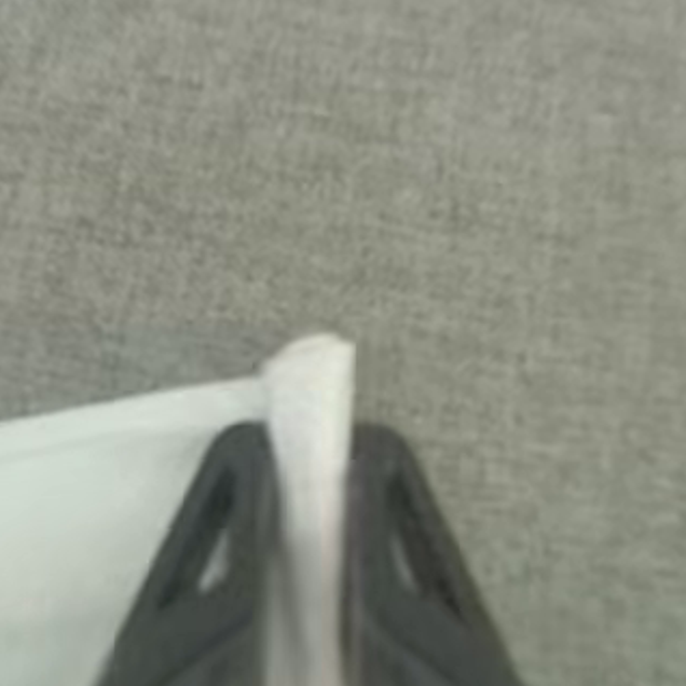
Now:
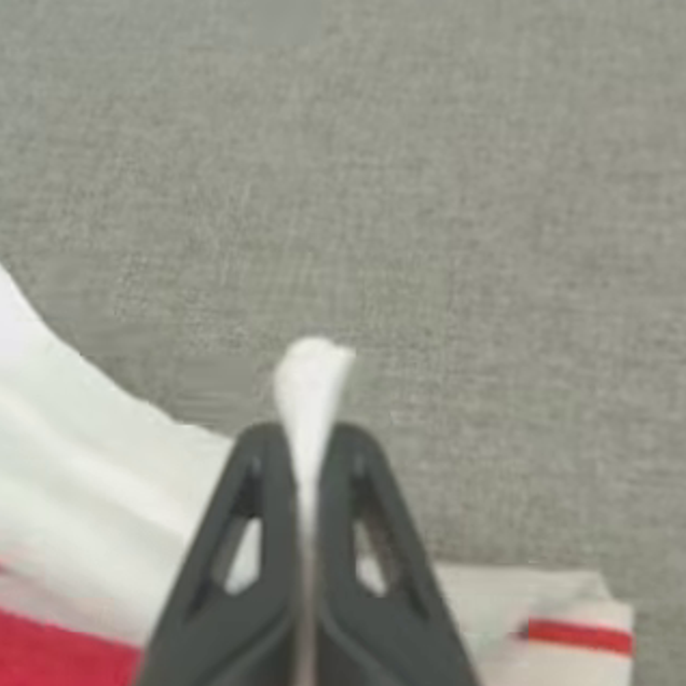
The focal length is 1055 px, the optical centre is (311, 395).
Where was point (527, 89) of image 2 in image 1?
[568, 281]
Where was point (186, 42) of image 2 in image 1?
out of view
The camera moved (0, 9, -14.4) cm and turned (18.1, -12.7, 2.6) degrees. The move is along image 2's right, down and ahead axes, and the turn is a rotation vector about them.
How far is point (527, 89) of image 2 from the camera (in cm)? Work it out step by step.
In image 1: (568, 281)
Lens distortion: small
With the camera's turn undone = (568, 281) rotated by (-18.1, 12.7, -2.6) degrees = (844, 605)
Disparity in y = 605 - 89 = 516 px
Pixels from centre = 605 - 395 = 210 px
Depth = (focal length * move down - pixels from centre * move ahead) / disparity = (1055 * 9 - 210 * (-14.4)) / 516 = (9495 - (-3024)) / 516 = 12519 / 516 = 24.3 cm
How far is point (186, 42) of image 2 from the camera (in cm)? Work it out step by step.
In image 1: out of view, so can't triangulate
Depth ~ 27.4 cm
